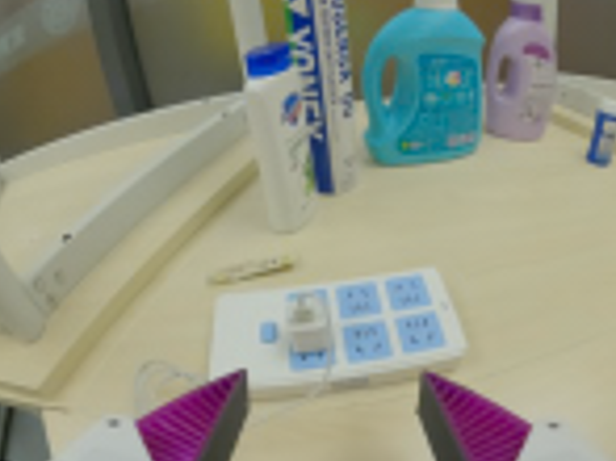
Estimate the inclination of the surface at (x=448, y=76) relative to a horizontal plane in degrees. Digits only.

86

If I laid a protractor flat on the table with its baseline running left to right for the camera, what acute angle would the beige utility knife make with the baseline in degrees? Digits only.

8

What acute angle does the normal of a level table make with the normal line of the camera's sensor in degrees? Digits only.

51

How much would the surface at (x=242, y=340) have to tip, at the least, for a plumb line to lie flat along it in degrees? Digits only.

88

